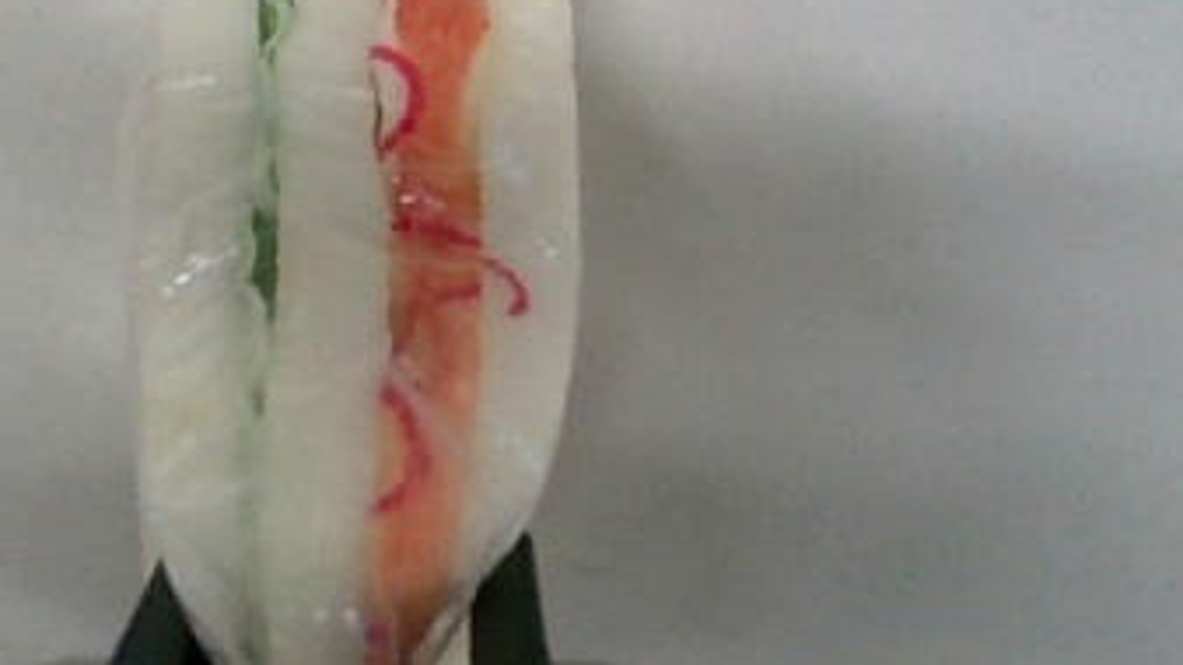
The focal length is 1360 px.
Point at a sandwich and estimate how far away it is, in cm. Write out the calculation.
Position in the image: (358, 257)
Opposite edges: (136, 373), (573, 355)
Span in the image = sqrt((573 - 136)^2 + (373 - 355)^2) = 437 px
Real span ≈ 4.4 cm
Depth = focal length * real span / span in the image = 1360 * 4.4 / 437 = 13.7 cm
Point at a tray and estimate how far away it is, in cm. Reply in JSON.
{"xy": [1009, 8], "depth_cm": 20.7}
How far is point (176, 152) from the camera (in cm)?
14.1
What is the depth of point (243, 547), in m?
0.131
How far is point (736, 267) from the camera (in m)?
0.217
